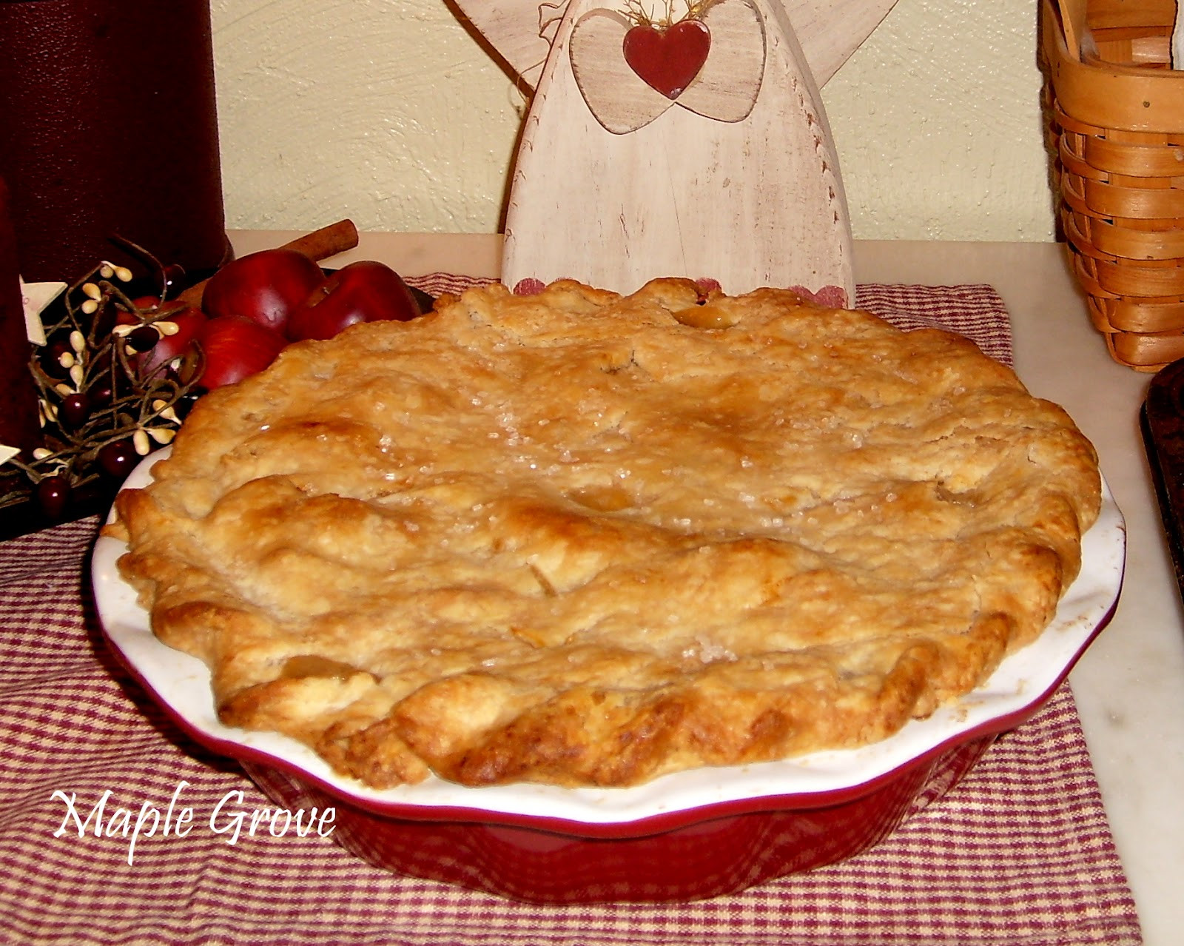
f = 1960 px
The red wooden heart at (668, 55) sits 659 mm from the camera.
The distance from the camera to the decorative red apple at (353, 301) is 702 mm.
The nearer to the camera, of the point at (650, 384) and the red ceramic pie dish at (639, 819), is the red ceramic pie dish at (639, 819).
